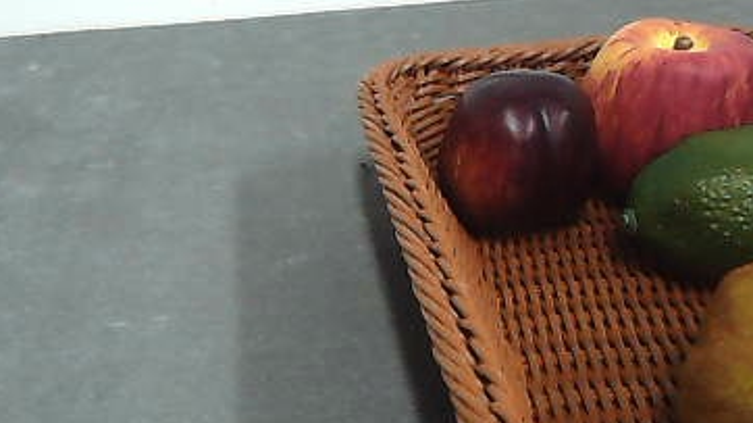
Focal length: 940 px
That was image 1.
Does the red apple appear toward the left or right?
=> Right
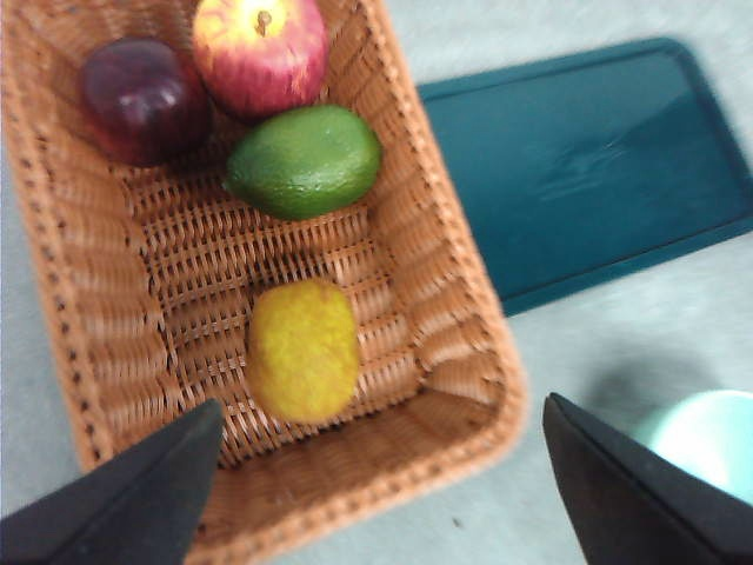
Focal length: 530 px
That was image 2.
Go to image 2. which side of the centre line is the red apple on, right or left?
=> Left
